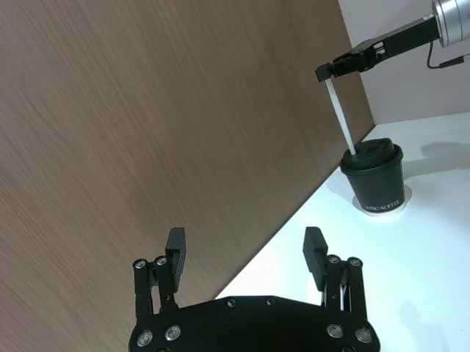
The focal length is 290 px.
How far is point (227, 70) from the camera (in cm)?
46.8
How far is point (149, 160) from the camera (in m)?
0.387
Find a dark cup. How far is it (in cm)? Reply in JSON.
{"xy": [374, 172], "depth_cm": 40.6}
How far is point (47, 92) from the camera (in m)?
0.312
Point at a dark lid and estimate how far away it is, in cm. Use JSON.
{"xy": [374, 153], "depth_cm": 40.7}
